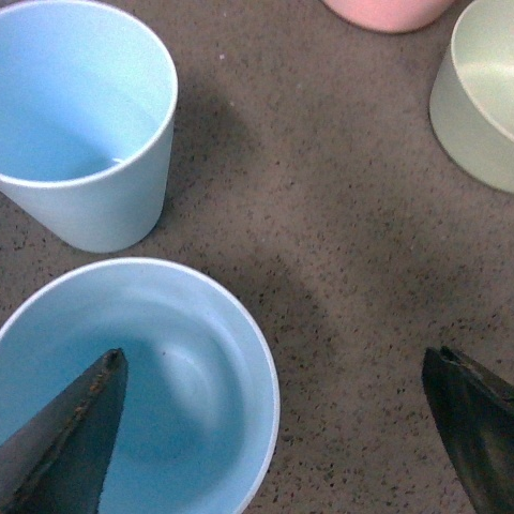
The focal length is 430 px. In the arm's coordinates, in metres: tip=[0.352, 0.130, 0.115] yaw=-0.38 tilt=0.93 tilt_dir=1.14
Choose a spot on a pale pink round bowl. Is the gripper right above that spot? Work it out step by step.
Pale pink round bowl: at (394, 16)
Going straight down, the gripper lands at: (251, 369)
Gap right in the picture ≈ 0.098 m
Gap up in the picture ≈ 0.223 m
Picture right, in the arm's axes = (cos(yaw), sin(yaw)) = (cos(-0.38), sin(-0.38)) = (0.929, -0.371)
Picture up, in the arm's axes = (-sin(yaw), cos(yaw)) = (0.371, 0.929)
Move = gap right × picture right + gap up × picture up = 0.098 × (0.929, -0.371) + 0.223 × (0.371, 0.929) = (0.174, 0.171) m
Goal = tip + move = (0.352, 0.130) + (0.174, 0.171) = (0.526, 0.301) m
Distance to move = √(0.174² + 0.171²) = 0.244 m
Lined up (within 0.02 m)? 0.244 ≥ 0.02, so no
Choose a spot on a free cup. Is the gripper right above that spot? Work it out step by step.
Free cup: at (54, 93)
Going straight down, the gripper lands at: (251, 369)
Gap right in the picture ≈ -0.078 m
Gap up in the picture ≈ 0.112 m
Picture right, in the arm's axes = (cos(yaw), sin(yaw)) = (cos(-0.38), sin(-0.38)) = (0.929, -0.371)
Picture up, in the arm's axes = (-sin(yaw), cos(yaw)) = (0.371, 0.929)
Move = gap right × picture right + gap up × picture up = -0.078 × (0.929, -0.371) + 0.112 × (0.371, 0.929) = (-0.031, 0.133) m
Goal = tip + move = (0.352, 0.130) + (-0.031, 0.133) = (0.321, 0.263) m
Distance to move = √((-0.031)² + 0.133²) = 0.137 m
Lined up (within 0.02 m)? 0.137 ≥ 0.02, so no
